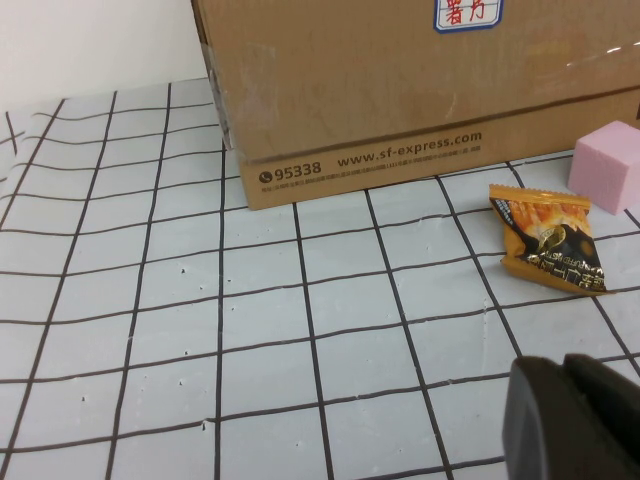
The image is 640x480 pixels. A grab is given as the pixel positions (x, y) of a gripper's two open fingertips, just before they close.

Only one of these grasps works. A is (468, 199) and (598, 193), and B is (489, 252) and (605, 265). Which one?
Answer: B

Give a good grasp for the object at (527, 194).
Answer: [[480, 245], [607, 248]]

